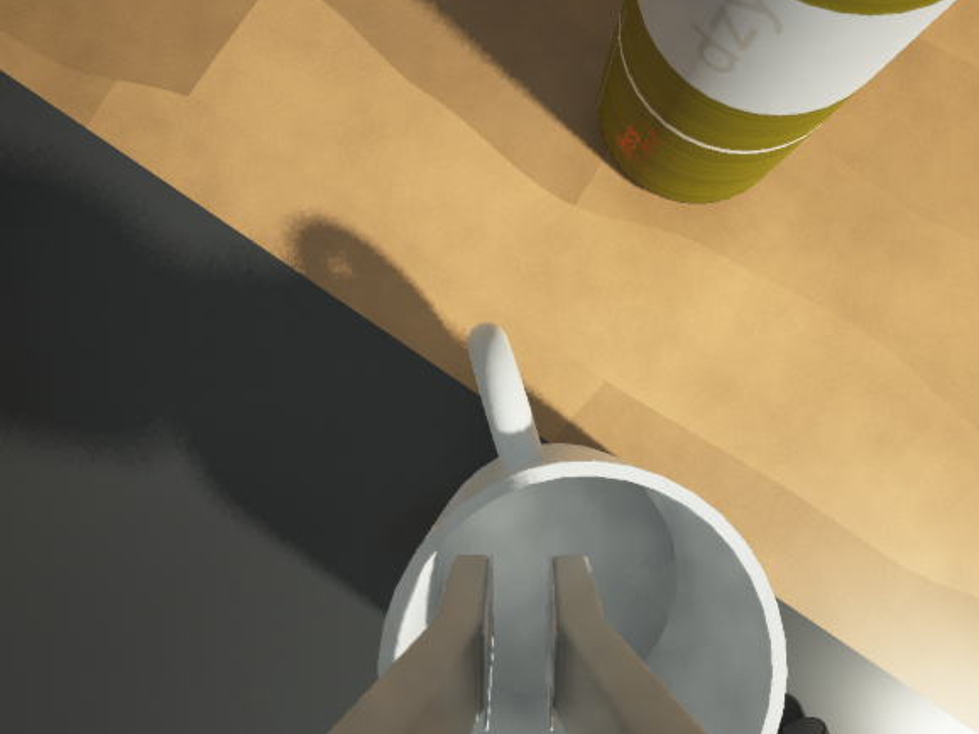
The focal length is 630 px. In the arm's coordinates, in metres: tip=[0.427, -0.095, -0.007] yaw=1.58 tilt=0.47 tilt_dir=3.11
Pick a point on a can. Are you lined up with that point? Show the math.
Can: pixel (749, 65)
Spot straight below the gripper: (516, 531)
Error right in the picture ~ 0.045 m
Error up in the picture ~ 0.111 m
Picture right, in the arm's axes = (cos(yaw), sin(yaw)) = (cos(1.58), sin(1.58)) = (-0.009, 1.000)
Picture up, in the arm's axes = (-sin(yaw), cos(yaw)) = (-1.000, -0.009)
Move = error right * picture right + error up * picture up = 0.045 * (-0.009, 1.000) + 0.111 * (-1.000, -0.009) = (-0.111, 0.044) m
Goal = tip + move = (0.427, -0.095) + (-0.111, 0.044) = (0.316, -0.051) m
Distance to move = sqrt((-0.111)**2 + 0.044**2) = 0.119 m
Lined up (within 0.02 m)? 0.119 >= 0.02, so no
